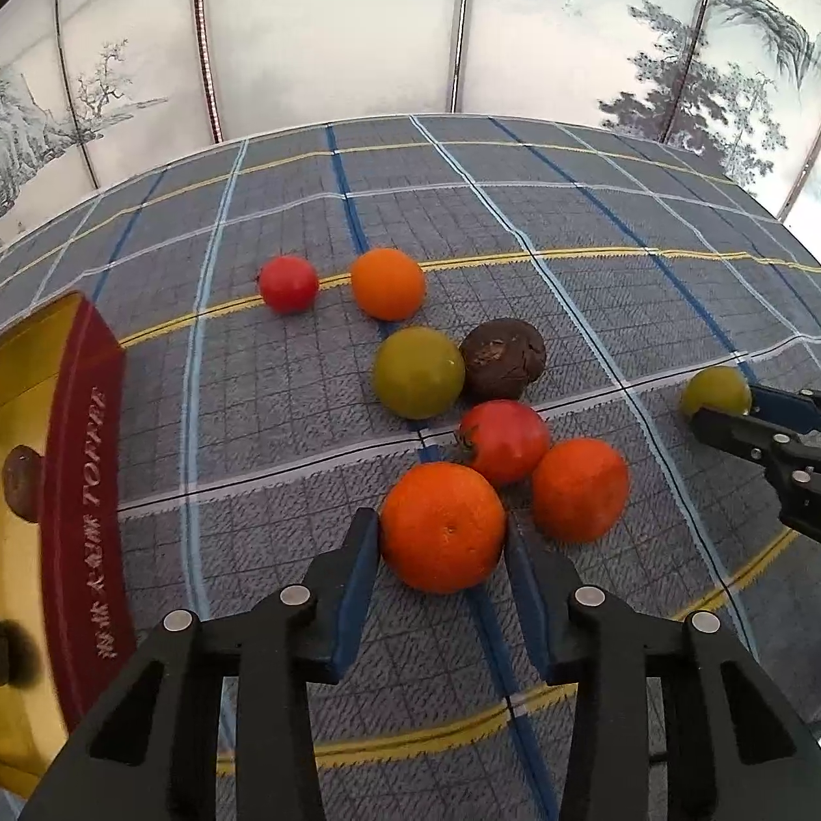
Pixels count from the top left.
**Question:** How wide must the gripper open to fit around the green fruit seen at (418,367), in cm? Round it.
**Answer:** 3 centimeters

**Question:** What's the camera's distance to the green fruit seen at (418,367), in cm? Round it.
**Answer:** 15 centimeters

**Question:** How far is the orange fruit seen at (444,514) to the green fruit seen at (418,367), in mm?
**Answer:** 58 millimeters

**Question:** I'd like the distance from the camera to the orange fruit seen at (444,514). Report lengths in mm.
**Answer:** 111 millimeters

